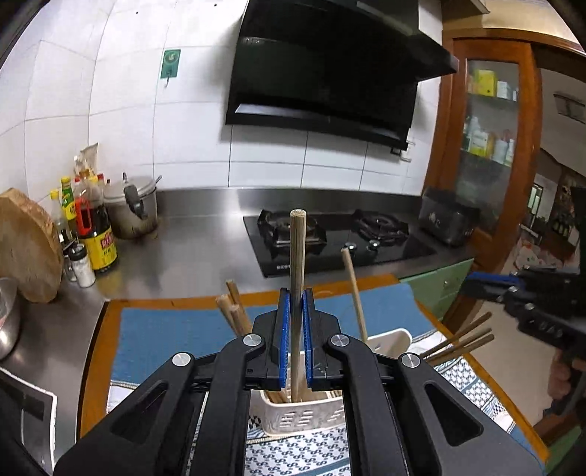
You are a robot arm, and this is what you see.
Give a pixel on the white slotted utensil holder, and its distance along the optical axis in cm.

(300, 415), 19 centimetres

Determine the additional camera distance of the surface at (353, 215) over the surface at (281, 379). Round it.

Depth-wise, the surface at (353, 215) exceeds the surface at (281, 379) by 97 centimetres.

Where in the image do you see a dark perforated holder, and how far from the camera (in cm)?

I can't spot any dark perforated holder.

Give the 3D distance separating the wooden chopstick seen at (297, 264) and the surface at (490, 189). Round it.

Taking depth into account, the wooden chopstick seen at (297, 264) and the surface at (490, 189) are 134 centimetres apart.

